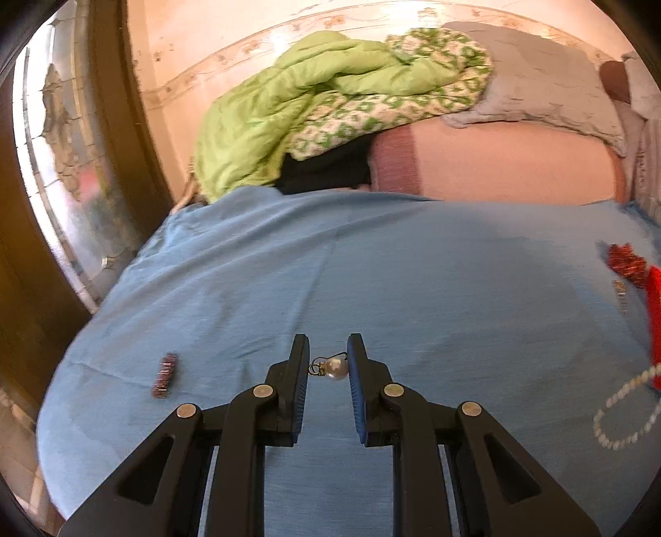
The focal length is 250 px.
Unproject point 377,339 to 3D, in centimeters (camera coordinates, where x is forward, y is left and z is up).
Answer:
(23.3, -4.7, -6.0)

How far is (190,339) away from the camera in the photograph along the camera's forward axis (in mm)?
262

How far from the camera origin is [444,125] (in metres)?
0.451

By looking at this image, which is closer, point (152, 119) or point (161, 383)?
point (161, 383)

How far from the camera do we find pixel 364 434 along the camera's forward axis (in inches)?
2.69

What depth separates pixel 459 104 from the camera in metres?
0.414

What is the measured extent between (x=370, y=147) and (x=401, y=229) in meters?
0.268

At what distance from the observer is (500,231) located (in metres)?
0.344

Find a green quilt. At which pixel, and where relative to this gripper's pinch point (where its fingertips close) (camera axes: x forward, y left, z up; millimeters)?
(322, 108), offset (398, 14, 449)

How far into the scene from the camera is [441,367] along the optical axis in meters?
0.193

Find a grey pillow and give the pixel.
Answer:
(537, 78)

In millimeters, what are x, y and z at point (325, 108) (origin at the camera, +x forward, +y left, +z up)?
(526, 7, 411)

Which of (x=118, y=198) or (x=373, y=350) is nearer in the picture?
(x=373, y=350)

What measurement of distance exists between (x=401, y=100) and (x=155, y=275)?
61.2 centimetres

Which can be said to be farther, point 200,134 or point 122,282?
point 200,134

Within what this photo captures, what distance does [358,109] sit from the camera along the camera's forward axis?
1.579 ft

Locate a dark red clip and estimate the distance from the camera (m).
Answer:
(166, 375), 0.214 m

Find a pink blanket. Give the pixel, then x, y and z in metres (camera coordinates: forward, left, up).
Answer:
(495,161), at (0.434, -0.373, 0.255)

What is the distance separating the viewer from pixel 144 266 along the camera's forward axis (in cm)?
43.3

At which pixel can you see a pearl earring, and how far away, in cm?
(334, 367), 11.7 cm

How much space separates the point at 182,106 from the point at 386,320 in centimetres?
111.7

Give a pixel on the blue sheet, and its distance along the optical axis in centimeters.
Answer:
(372, 269), 32.4 centimeters

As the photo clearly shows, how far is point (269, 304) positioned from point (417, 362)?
0.179 metres
